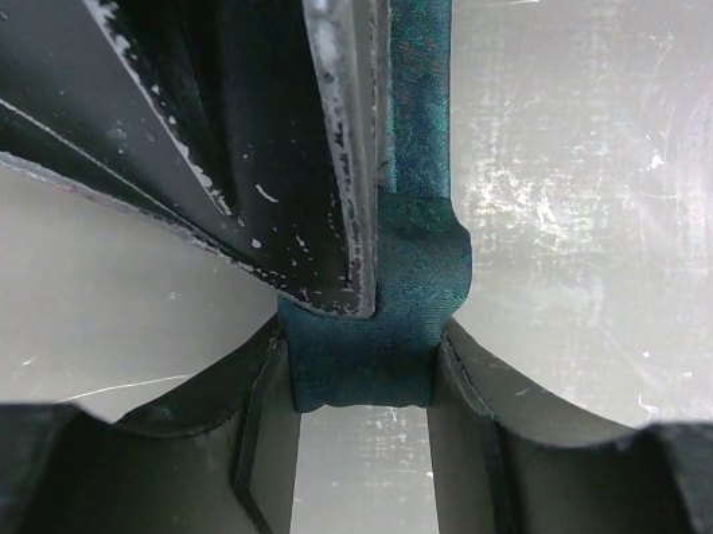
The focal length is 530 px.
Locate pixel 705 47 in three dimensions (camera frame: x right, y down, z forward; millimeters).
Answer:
(88, -55, 129)

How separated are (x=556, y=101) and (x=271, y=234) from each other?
0.290ft

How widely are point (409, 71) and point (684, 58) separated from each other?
0.07m

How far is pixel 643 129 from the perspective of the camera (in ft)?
0.44

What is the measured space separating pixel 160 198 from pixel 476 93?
88mm

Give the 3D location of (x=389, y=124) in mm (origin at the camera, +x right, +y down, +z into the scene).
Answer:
(8, -34, 125)

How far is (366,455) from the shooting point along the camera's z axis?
0.16 metres

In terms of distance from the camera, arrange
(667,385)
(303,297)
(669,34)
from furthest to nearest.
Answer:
1. (667,385)
2. (669,34)
3. (303,297)

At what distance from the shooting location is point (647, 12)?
0.13 metres

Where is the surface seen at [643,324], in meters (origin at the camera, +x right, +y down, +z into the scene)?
(0.081, 0.016, 0.148)

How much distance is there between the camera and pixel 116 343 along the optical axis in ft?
0.53

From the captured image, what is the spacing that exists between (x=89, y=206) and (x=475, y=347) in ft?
0.38

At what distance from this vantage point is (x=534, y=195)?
0.14 meters

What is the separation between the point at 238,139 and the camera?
0.252 feet

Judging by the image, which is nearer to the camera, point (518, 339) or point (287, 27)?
point (287, 27)

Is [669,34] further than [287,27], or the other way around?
[669,34]

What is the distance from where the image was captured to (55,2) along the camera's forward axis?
62mm

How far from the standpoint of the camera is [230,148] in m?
0.08

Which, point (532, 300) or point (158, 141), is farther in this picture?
point (532, 300)

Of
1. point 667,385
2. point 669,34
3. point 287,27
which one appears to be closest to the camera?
point 287,27

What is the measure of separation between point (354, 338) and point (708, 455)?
8.3cm

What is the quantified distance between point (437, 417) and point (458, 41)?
0.304 ft

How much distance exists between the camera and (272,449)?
9.5 cm
